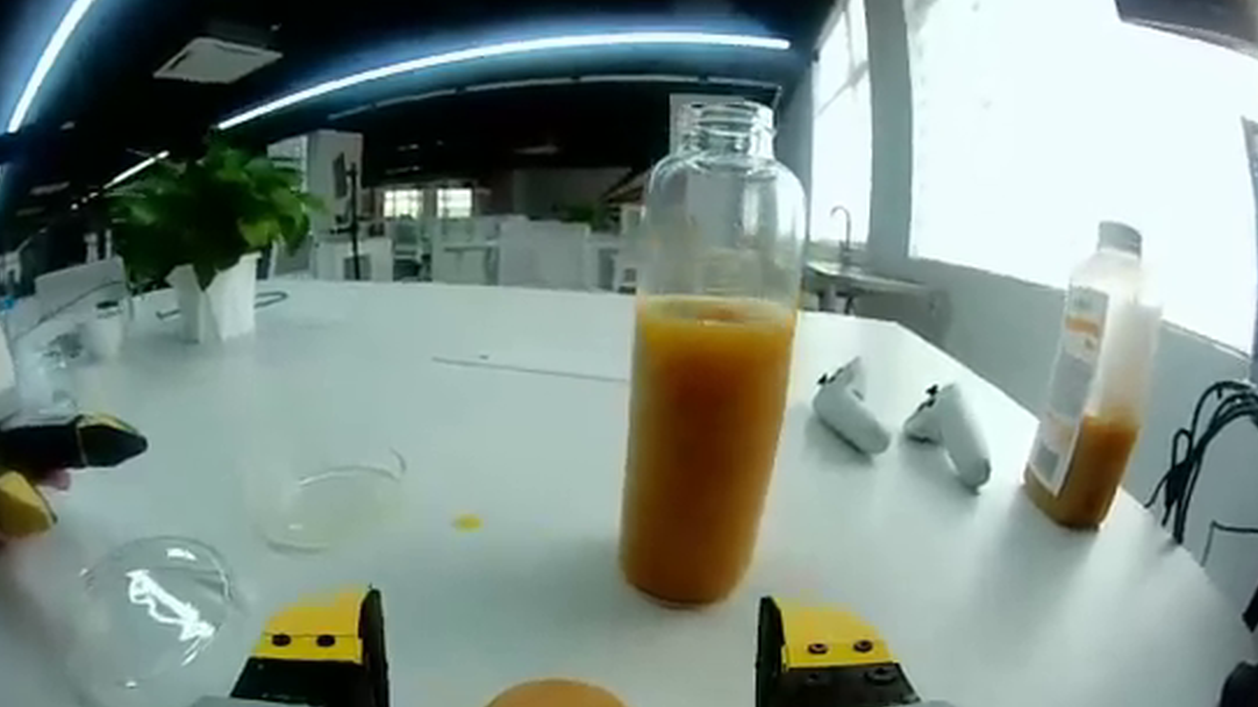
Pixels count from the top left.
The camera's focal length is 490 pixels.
Pushing the bottle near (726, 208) to the potted plant moves it, in depth from the camera, farther
With respect to the bottle, the potted plant is positioned to the left in the frame.
